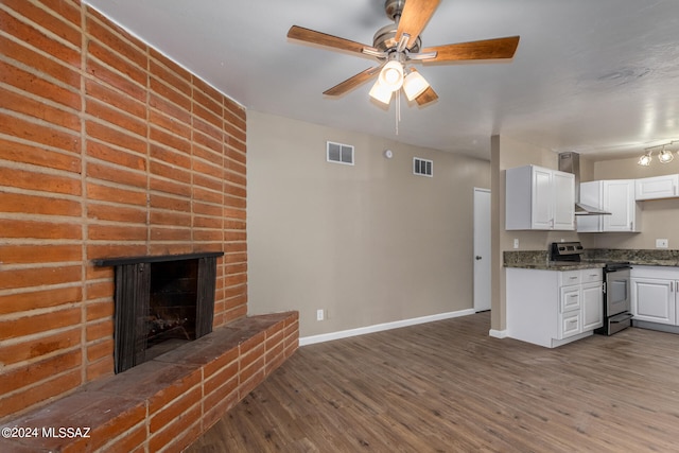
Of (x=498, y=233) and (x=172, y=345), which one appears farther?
(x=498, y=233)

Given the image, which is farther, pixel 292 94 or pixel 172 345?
pixel 292 94

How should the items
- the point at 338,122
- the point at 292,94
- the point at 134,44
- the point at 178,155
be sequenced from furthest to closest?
the point at 338,122 → the point at 292,94 → the point at 178,155 → the point at 134,44

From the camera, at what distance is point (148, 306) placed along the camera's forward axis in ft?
6.77

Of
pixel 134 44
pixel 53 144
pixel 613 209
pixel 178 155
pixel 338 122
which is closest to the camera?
pixel 53 144

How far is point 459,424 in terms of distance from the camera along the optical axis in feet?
7.01

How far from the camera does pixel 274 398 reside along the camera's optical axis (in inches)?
97.3

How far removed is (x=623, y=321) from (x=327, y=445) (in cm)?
442

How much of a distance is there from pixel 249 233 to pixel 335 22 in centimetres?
215

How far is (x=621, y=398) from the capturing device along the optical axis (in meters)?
2.48

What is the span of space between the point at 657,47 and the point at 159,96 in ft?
10.9

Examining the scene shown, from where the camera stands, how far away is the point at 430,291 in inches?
185

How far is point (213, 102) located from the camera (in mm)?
2809

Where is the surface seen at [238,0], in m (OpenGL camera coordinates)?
(-0.53, 1.19, -1.71)

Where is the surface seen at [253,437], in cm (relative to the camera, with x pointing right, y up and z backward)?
(-53, -130, -201)

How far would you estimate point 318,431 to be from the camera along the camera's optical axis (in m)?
2.08

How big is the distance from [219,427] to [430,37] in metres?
2.82

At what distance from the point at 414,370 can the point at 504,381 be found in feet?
2.47

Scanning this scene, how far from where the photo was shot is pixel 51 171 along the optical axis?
1.56 metres

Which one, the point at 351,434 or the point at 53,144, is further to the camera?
the point at 351,434

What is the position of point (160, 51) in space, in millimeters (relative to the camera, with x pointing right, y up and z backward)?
(-1220, 1194, -2215)

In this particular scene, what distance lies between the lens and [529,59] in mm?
2279

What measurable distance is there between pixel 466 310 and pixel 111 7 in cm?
523
